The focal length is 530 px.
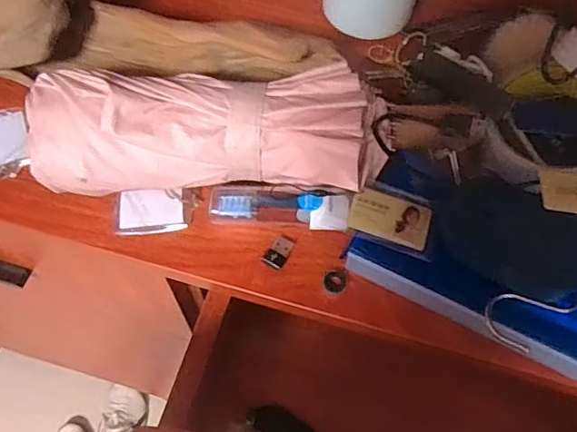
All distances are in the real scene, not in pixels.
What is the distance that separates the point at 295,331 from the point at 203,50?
275 mm

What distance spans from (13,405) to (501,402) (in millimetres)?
1105

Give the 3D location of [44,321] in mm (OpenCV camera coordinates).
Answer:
(-622, 270, 1346)

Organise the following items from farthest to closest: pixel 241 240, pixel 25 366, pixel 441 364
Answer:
pixel 25 366 → pixel 441 364 → pixel 241 240

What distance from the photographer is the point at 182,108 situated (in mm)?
320

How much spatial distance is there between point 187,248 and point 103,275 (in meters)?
1.135

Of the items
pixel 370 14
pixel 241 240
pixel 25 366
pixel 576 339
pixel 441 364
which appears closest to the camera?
pixel 576 339

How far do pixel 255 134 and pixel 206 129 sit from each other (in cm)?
3.0

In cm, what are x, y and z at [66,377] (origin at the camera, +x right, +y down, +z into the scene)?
(-51.4, 37.4, 122.6)

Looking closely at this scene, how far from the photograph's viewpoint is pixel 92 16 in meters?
0.382

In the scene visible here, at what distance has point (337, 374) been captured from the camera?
1.667 feet

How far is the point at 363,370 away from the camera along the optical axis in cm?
51.1

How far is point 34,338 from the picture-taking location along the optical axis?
1.328 meters

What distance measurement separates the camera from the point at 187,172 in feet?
1.088

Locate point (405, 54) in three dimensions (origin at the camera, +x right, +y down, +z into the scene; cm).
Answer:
(9.5, -13.1, 42.8)

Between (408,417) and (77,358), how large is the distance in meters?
1.113

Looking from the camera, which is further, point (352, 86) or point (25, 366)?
point (25, 366)

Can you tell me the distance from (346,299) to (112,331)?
3.956 feet

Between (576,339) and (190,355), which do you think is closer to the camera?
(576,339)

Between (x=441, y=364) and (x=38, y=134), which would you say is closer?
(x=38, y=134)

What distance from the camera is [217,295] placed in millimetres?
403

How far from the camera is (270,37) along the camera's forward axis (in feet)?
1.159

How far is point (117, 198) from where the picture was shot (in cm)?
36.6
